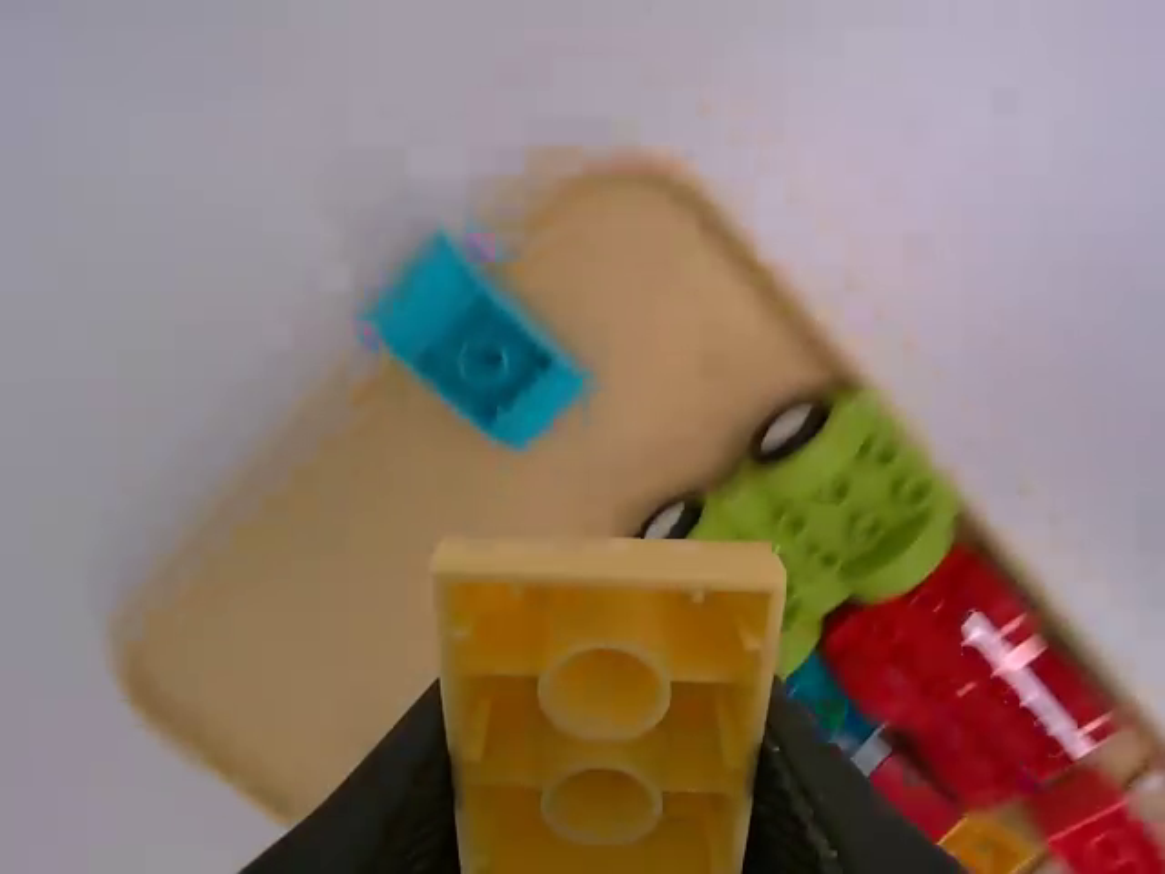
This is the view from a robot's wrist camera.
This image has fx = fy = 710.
How wide does the blue block at [466, 337] measure, in cm?

About 3 cm.

Distance of the wooden tray at [281, 641] relative to the blue block at [466, 337], in cm?

About 14 cm.

I'd like to know which is nearer the camera: the wooden tray or the blue block at [466, 337].

The blue block.

Estimate the physical length of the blue block at [466, 337] from the picture. Give it in cm.

About 6 cm.

